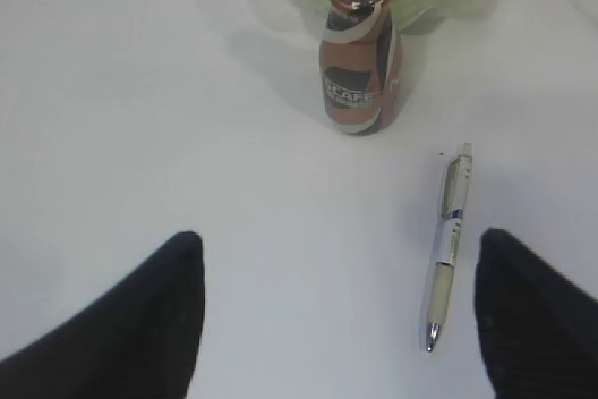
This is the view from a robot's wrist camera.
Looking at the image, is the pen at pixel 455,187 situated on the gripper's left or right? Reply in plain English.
Relative to my fingers, the pen at pixel 455,187 is on my right.
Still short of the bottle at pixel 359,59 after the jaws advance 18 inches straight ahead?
no
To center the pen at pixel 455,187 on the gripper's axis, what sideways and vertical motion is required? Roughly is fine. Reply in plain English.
The alignment correction needed for the pen at pixel 455,187 in the gripper's own frame is 0.09 meters right and 0.11 meters down.
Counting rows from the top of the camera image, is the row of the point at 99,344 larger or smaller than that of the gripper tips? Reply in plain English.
The row number is larger for the point at 99,344.
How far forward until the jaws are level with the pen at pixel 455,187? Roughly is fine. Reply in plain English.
The gripper's remaining advance to be level with the pen at pixel 455,187 is 0.25 meters.
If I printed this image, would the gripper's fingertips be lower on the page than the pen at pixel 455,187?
Yes.
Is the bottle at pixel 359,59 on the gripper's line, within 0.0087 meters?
no
